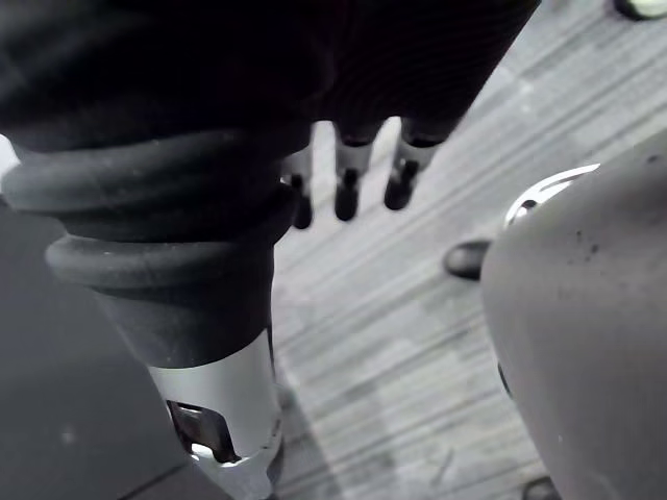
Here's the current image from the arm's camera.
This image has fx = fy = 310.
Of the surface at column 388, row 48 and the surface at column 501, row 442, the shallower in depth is the surface at column 388, row 48.
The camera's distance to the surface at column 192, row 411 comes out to 0.086 metres.
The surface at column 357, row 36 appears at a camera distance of 0.071 metres.
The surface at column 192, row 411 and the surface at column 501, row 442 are 0.505 metres apart.
